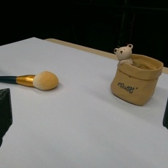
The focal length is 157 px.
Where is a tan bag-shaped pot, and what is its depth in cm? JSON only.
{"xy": [135, 81], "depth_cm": 27.5}
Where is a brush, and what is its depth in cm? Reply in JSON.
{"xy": [27, 80], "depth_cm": 34.8}
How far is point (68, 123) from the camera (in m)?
0.260
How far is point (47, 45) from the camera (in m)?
0.621
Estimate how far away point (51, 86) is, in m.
0.334
